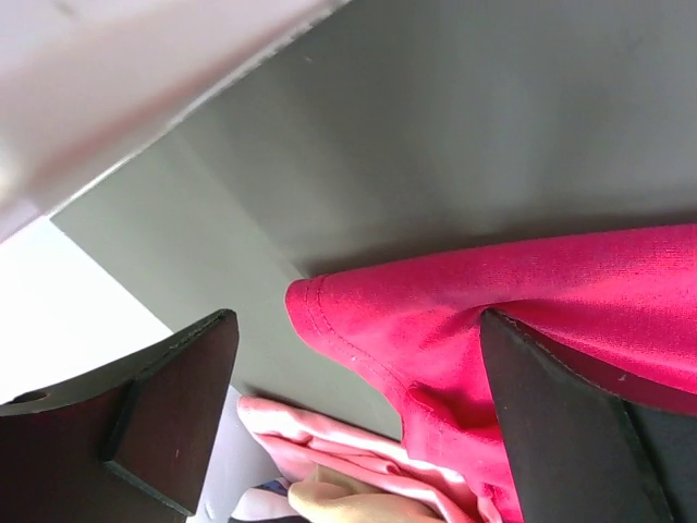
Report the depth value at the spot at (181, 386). 10.3 cm
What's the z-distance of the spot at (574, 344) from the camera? 12.9 cm
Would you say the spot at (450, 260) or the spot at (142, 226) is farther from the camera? The spot at (142, 226)
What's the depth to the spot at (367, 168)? 12.9 cm
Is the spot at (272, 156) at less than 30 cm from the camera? Yes
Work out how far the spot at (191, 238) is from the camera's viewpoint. 20.6 cm
